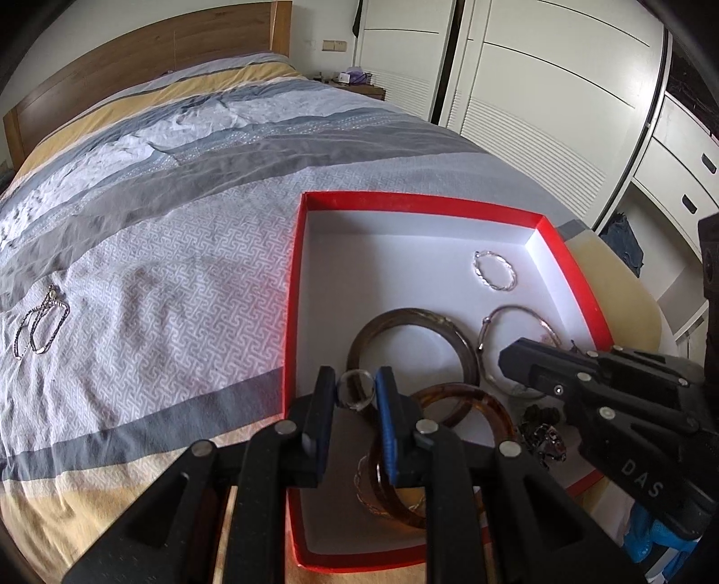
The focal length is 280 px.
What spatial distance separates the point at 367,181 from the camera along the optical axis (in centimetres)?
24.5

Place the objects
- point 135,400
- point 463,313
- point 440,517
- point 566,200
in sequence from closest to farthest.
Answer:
point 440,517
point 135,400
point 463,313
point 566,200

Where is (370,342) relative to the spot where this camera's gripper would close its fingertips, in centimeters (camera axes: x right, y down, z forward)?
(0.9, -1.2, 2.2)

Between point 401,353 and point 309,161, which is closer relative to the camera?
point 401,353

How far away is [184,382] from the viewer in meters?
0.124

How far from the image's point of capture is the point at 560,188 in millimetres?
747

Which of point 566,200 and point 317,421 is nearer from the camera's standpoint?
point 317,421

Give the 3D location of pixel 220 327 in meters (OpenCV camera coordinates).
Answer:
(-0.078, 0.015, 0.146)

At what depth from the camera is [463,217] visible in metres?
0.195

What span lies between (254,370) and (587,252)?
360mm

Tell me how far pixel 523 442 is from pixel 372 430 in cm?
8.8

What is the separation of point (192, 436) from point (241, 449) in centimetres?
6.6

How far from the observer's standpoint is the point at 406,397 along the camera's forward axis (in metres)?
0.095

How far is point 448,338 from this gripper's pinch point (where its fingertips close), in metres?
0.063

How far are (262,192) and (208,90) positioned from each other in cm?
103.5

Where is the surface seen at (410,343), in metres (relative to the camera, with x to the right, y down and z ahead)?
(0.031, 0.024, 0.156)

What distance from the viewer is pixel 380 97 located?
1.299m

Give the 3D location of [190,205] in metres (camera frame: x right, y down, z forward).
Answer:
(-0.152, -0.089, 0.210)

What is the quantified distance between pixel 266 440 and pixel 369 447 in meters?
0.065

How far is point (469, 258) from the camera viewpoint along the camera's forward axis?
0.202 metres

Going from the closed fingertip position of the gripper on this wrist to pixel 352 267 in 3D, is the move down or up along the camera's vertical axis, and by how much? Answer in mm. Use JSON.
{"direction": "up", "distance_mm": 58}

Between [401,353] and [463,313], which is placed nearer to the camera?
[401,353]

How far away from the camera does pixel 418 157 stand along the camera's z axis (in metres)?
0.312

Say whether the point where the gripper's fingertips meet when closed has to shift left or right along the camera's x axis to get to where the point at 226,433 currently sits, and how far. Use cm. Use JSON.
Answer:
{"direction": "left", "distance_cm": 6.3}

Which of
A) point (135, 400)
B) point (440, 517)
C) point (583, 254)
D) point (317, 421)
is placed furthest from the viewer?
point (583, 254)

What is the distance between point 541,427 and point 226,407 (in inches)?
6.87

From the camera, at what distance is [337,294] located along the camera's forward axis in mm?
169
